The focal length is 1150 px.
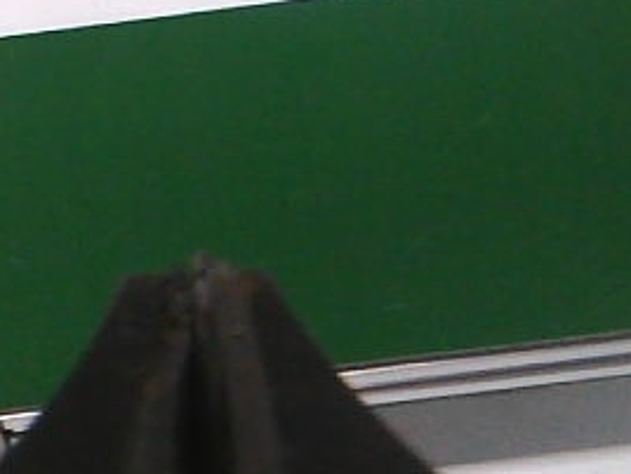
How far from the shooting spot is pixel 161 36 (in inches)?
15.99

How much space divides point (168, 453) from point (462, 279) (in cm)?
26.8

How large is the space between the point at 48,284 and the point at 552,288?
14.8cm

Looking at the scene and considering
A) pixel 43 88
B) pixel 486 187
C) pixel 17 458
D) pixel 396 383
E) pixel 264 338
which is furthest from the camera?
pixel 43 88

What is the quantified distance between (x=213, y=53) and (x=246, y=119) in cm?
3.3

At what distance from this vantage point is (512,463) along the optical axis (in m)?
0.392

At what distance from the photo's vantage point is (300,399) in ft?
0.301

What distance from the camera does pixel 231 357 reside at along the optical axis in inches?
3.91

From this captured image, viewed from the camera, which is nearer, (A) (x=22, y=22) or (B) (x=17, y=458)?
(B) (x=17, y=458)

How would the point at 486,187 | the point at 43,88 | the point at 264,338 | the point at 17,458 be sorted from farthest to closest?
1. the point at 43,88
2. the point at 486,187
3. the point at 264,338
4. the point at 17,458

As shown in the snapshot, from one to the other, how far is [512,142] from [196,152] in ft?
0.333

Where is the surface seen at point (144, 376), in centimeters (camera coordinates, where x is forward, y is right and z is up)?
(9.4, -1.4, -1.1)

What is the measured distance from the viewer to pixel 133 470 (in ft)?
0.266

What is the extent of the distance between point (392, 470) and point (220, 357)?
0.080 feet

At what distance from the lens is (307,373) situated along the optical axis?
9.6cm

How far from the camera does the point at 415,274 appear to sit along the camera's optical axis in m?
0.350

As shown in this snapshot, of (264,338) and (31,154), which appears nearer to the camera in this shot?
(264,338)

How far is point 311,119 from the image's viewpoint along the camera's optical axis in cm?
38.5

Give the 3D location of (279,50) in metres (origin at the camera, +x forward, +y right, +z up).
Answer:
(0.402, -0.012, 0.065)

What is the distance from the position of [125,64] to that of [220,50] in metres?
0.034

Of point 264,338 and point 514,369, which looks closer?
point 264,338

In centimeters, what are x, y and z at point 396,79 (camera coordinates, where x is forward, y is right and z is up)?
(39.5, 2.8, 5.4)

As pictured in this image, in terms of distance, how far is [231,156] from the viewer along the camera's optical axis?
1.230 ft
